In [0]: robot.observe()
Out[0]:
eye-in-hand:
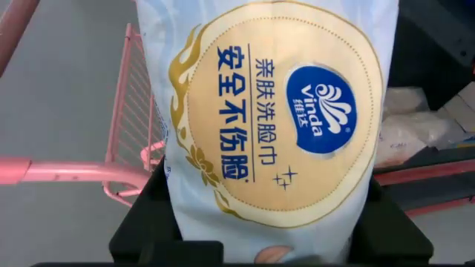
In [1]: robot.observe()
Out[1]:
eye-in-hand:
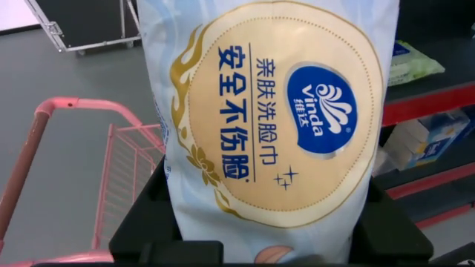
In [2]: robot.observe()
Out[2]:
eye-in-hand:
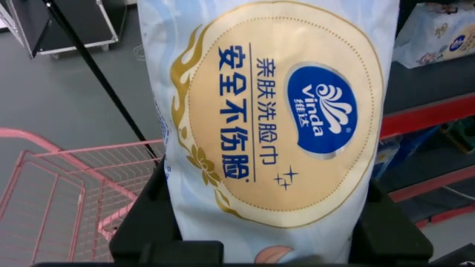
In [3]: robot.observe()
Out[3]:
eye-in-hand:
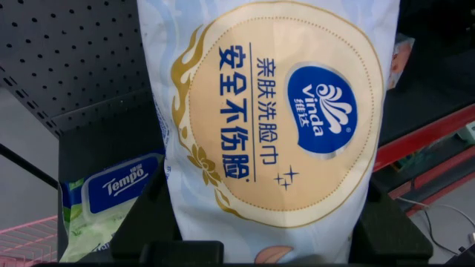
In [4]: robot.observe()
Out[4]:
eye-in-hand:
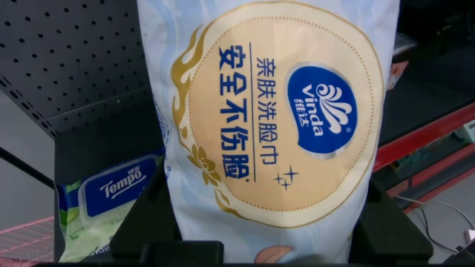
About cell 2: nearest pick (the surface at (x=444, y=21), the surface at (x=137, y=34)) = The surface at (x=444, y=21)
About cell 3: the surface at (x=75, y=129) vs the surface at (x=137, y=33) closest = The surface at (x=137, y=33)
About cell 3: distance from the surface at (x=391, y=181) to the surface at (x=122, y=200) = 83.6 cm
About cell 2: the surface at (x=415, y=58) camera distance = 47.8 cm
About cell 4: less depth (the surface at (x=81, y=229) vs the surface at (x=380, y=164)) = The surface at (x=81, y=229)
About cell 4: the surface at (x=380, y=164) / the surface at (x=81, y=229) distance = 45.2 cm
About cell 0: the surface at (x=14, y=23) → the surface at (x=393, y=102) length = 70.4 cm
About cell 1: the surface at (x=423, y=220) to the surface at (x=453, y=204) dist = 16.8 cm
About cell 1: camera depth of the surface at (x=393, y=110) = 41.7 cm
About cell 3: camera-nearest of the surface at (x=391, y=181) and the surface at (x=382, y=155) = The surface at (x=382, y=155)
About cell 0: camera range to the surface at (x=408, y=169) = 65.4 cm
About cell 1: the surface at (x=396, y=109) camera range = 41.7 cm
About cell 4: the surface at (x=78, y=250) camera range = 27.2 cm
